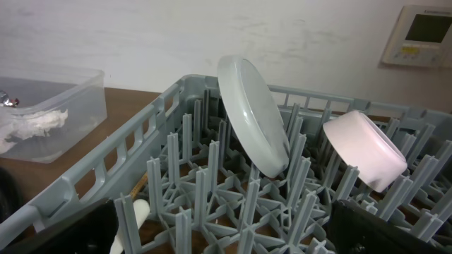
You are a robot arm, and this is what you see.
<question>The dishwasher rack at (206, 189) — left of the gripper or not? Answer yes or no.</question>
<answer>yes</answer>
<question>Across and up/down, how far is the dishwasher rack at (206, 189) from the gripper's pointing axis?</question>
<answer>The gripper should go 0.7 in left and 3.3 in down.</answer>
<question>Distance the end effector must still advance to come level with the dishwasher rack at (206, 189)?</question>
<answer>The dishwasher rack at (206, 189) is 4.5 in ahead.</answer>
